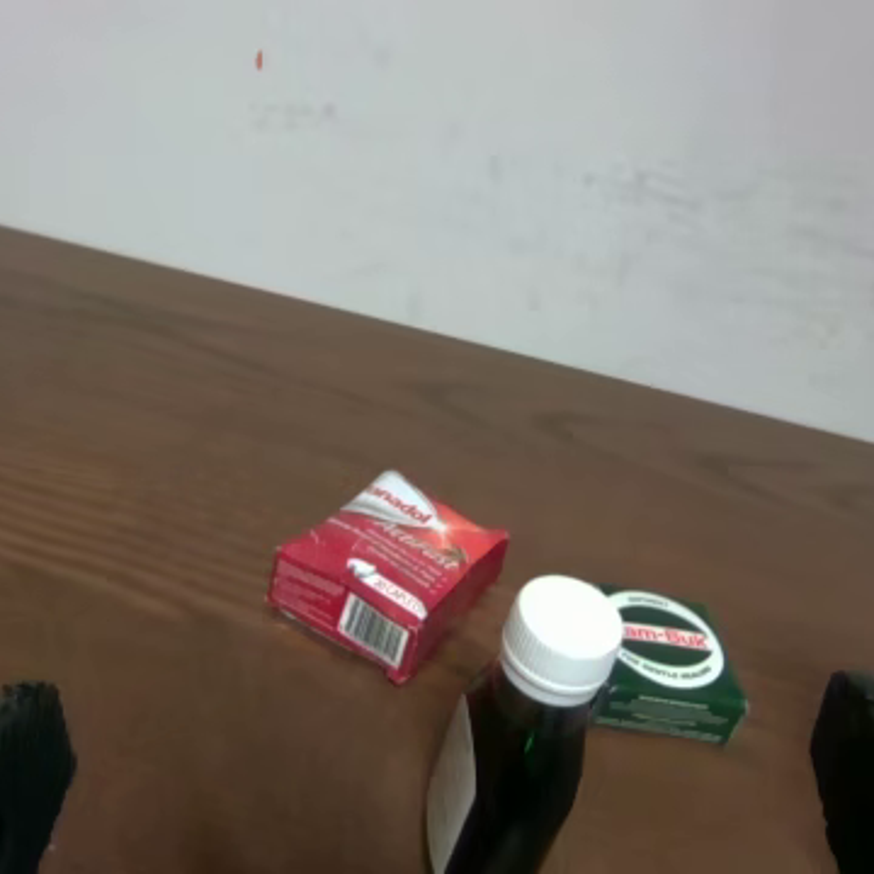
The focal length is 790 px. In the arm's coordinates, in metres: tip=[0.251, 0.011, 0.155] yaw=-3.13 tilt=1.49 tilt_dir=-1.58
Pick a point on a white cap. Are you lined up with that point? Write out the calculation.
White cap: at (566, 622)
Where the gripper would land, going straight down: below the image
Error right in the image: about 0.052 m
Error up in the image: about 0.086 m
Image right, in the arm's axes = (cos(yaw), sin(yaw)) = (cos(-3.13), sin(-3.13)) = (-1.000, -0.012)
Image up, in the arm's axes = (-sin(yaw), cos(yaw)) = (0.012, -1.000)
Move = error right * image right + error up * image up = 0.052 * (-1.000, -0.012) + 0.086 * (0.012, -1.000) = (-0.051, -0.087) m
Target = tip + move = (0.251, 0.011) + (-0.051, -0.087) = (0.200, -0.076) m
Length of the move = sqrt((-0.051)^2 + (-0.087)^2) = 0.101 m
Lined up (within 0.02 m)? 0.101 >= 0.02, so no
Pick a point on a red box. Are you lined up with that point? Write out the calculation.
Red box: at (382, 574)
Where the gripper would land, going straight down: below the image
Error right in the image: about 0.014 m
Error up in the image: about 0.181 m
Image right, in the arm's axes = (cos(yaw), sin(yaw)) = (cos(-3.13), sin(-3.13)) = (-1.000, -0.012)
Image up, in the arm's axes = (-sin(yaw), cos(yaw)) = (0.012, -1.000)
Move = error right * image right + error up * image up = 0.014 * (-1.000, -0.012) + 0.181 * (0.012, -1.000) = (-0.012, -0.181) m
Target = tip + move = (0.251, 0.011) + (-0.012, -0.181) = (0.239, -0.170) m
Length of the move = sqrt((-0.012)^2 + (-0.181)^2) = 0.181 m
Lined up (within 0.02 m)? 0.181 >= 0.02, so no
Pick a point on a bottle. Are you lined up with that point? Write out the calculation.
Bottle: at (511, 753)
Where the gripper would land, going straight down: below the image
Error right in the image: about 0.048 m
Error up in the image: about 0.075 m
Image right, in the arm's axes = (cos(yaw), sin(yaw)) = (cos(-3.13), sin(-3.13)) = (-1.000, -0.012)
Image up, in the arm's axes = (-sin(yaw), cos(yaw)) = (0.012, -1.000)
Move = error right * image right + error up * image up = 0.048 * (-1.000, -0.012) + 0.075 * (0.012, -1.000) = (-0.047, -0.076) m
Target = tip + move = (0.251, 0.011) + (-0.047, -0.076) = (0.204, -0.065) m
Length of the move = sqrt((-0.047)^2 + (-0.076)^2) = 0.089 m
Lined up (within 0.02 m)? 0.089 >= 0.02, so no
